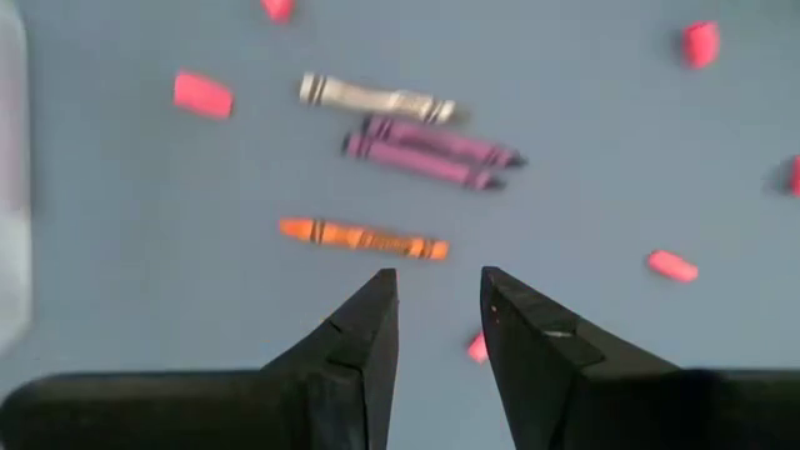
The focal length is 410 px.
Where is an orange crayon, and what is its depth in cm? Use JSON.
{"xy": [313, 230], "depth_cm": 21.7}
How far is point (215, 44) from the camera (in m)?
0.20
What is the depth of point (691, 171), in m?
0.24
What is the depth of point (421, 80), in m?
0.21
